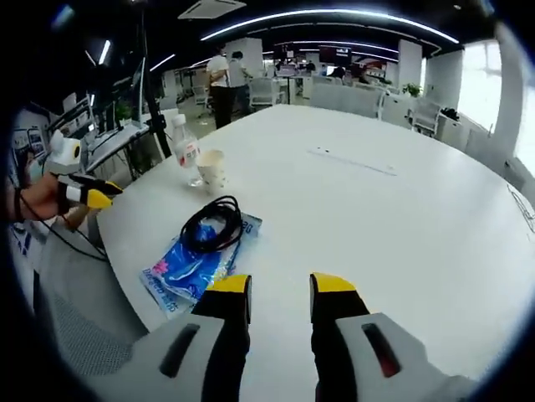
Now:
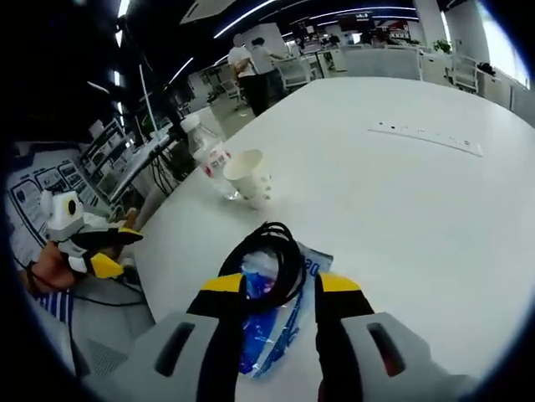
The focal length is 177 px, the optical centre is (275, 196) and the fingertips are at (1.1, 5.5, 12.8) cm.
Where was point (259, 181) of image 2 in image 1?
[219, 172]
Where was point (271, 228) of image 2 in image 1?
[224, 200]
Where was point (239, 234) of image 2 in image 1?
[198, 207]
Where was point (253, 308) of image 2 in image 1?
[199, 249]
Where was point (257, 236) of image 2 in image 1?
[213, 206]
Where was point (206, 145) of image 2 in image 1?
[185, 140]
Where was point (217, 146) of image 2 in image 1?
[193, 142]
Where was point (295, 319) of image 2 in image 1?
[233, 261]
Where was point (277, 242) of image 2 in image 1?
[226, 212]
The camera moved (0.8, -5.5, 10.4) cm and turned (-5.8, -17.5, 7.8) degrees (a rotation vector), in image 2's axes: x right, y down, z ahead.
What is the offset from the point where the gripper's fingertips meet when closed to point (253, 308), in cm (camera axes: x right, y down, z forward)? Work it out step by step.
Same point in image 1: (199, 249)
Lens distortion: too large to triangulate
Depth by eye: about 15.0 cm
Right of the camera: about -2.2 cm
Down from the camera: about 11.2 cm
Offset = (right, down, depth) - fingertips = (-2.2, 11.2, 15.0) - (1.1, 5.5, 12.8) = (-3.3, 5.7, 2.2) cm
Between the fingers? no
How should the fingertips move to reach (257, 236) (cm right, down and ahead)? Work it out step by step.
Same point in image 1: (213, 206)
Lens distortion: small
Corrected for the turn = (213, 206) rotated by (5.8, 17.5, -7.8) degrees = (270, 192)
Disparity in y = 192 - 236 = -44 px
Pixels from centre = 192 - 196 = -4 px
Depth = (focal length * move down - pixels from centre * move ahead) / disparity = (177 * (-5.5) - (-4) * 10.4) / (-44) = (-973.5 - (-41.6)) / (-44) = -931.9 / (-44) = 21.2 cm
Right of the camera = (x - centre x) * depth / focal length = (257 - 275) * 21.2 / 177 = -2.2 cm
Down from the camera = (y - centre y) * depth / focal length = (236 - 196) * 21.2 / 177 = 4.8 cm
Offset = (right, down, depth) - fingertips = (-2.2, 4.8, 21.2) - (1.1, 5.5, 12.8) = (-3.3, -0.7, 8.4) cm
Between the fingers? no
